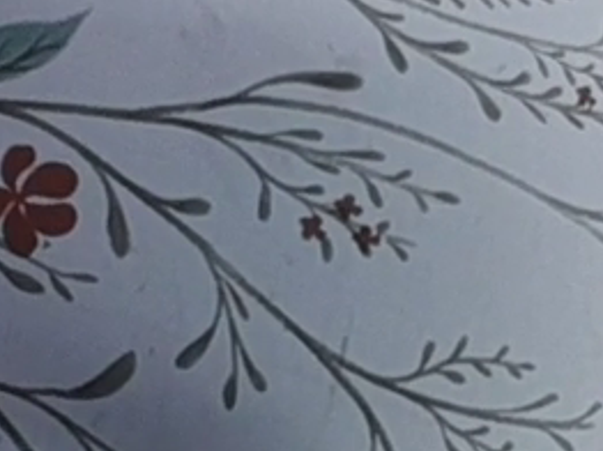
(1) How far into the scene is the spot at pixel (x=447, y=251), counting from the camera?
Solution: 126 mm
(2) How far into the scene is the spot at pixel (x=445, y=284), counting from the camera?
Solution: 125 mm
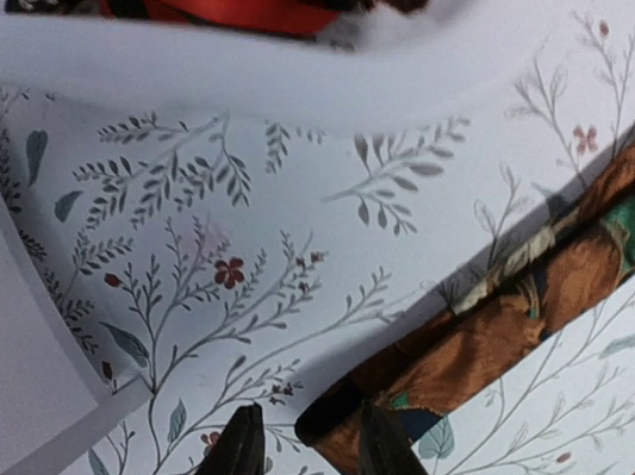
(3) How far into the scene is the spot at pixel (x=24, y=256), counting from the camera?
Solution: 157 mm
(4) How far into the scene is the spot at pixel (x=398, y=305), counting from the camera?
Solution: 164 mm
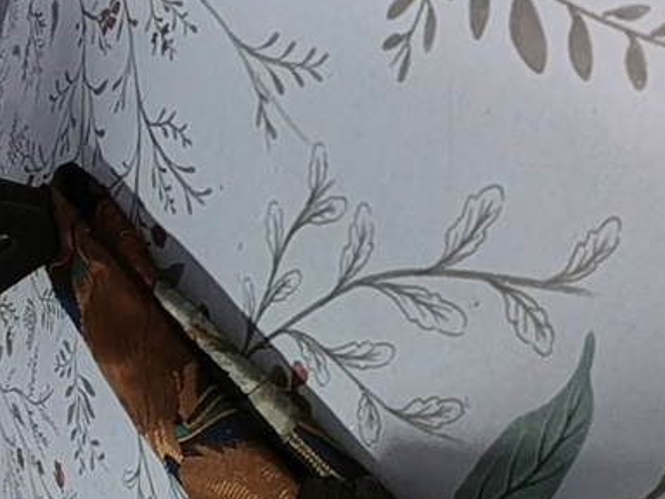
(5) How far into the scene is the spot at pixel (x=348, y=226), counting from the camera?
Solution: 107 mm
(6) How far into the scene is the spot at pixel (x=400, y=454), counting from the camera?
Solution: 97 mm
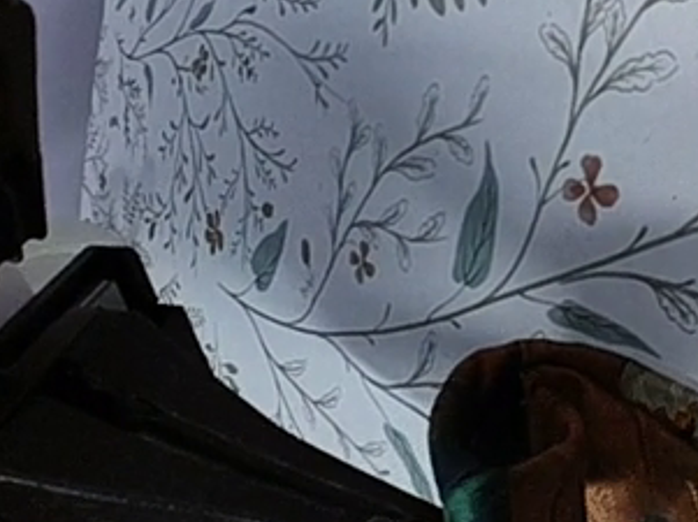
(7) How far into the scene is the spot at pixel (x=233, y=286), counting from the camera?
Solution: 308 mm
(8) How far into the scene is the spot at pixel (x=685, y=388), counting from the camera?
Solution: 141 mm
